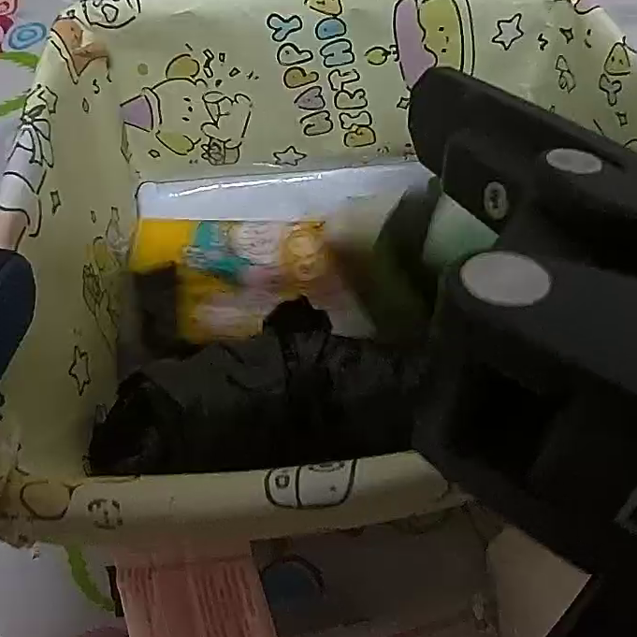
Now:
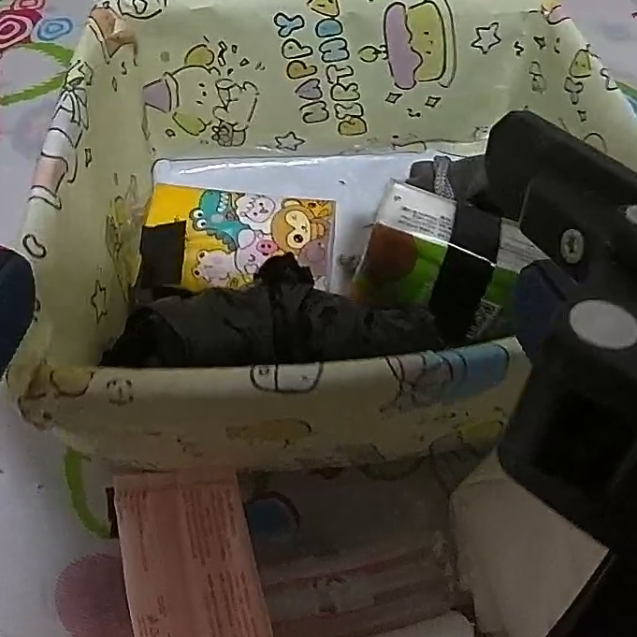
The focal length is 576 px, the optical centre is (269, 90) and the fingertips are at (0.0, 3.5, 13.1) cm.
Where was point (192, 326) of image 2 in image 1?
[192, 390]
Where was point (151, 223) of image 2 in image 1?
[136, 265]
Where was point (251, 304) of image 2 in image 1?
[260, 360]
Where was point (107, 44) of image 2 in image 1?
[73, 61]
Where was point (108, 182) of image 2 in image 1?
[83, 223]
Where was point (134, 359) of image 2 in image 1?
[128, 438]
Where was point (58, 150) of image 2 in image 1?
[16, 200]
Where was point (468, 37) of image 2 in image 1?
[487, 32]
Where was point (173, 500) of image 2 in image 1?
[182, 583]
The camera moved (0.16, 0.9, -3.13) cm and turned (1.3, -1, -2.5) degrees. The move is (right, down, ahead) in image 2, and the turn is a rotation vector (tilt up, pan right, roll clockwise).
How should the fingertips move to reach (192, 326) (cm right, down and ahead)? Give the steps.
In image 1: (192, 390)
Lens distortion: too large to triangulate
Depth ≈ 15.8 cm
Right of the camera ≈ -2.3 cm
Down from the camera ≈ 6.9 cm
Offset = (right, down, depth) - fingertips = (-2.3, 6.9, 15.8) - (0.0, 3.5, 13.1) = (-2.3, 3.4, 2.7) cm
Would closing now pinch that exact spot? no
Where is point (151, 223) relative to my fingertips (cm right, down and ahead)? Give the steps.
In image 1: (136, 265)
Lens distortion: too large to triangulate
Depth ≈ 21.7 cm
Right of the camera ≈ -4.6 cm
Down from the camera ≈ 5.2 cm
Offset = (right, down, depth) - fingertips = (-4.6, 5.2, 21.7) - (0.0, 3.5, 13.1) = (-4.6, 1.7, 8.6) cm
Would closing now pinch that exact spot? no
